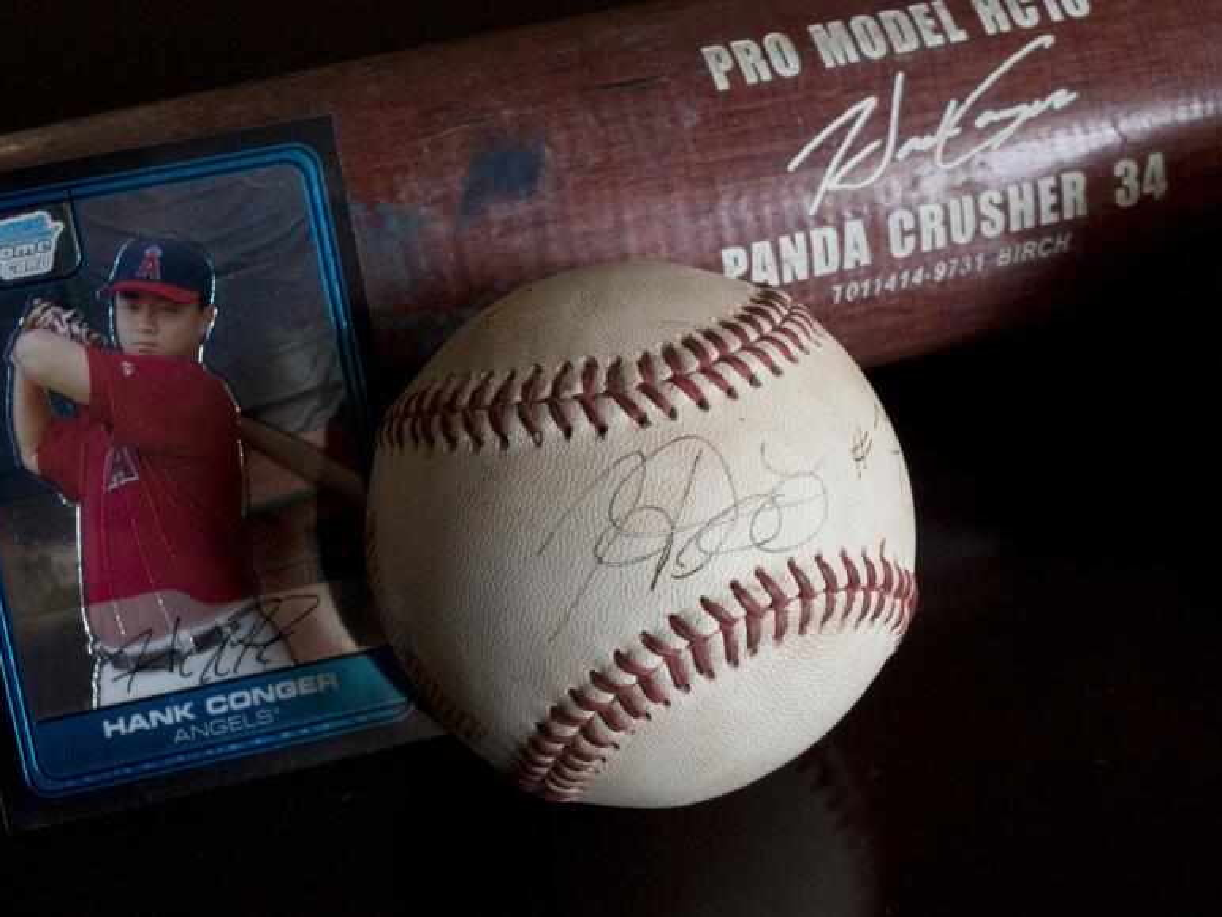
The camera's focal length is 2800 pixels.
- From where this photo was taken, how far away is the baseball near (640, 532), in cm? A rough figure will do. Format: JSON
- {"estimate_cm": 37}
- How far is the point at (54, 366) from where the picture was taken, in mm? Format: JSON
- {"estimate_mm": 413}
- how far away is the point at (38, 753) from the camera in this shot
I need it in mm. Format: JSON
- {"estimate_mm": 408}
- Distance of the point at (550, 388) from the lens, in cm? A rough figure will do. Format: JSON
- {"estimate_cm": 38}
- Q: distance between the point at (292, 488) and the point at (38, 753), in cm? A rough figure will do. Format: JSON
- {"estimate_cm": 5}
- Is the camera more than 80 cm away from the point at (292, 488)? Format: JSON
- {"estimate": false}
